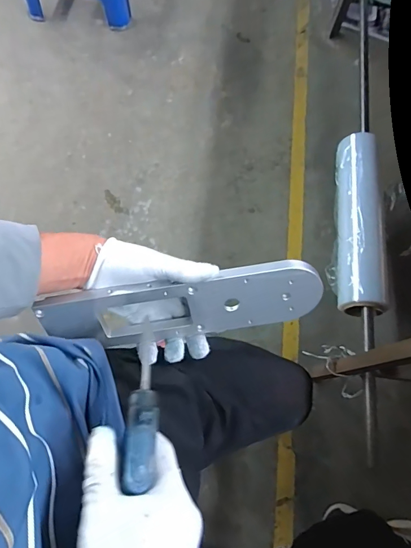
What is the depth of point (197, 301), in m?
0.408
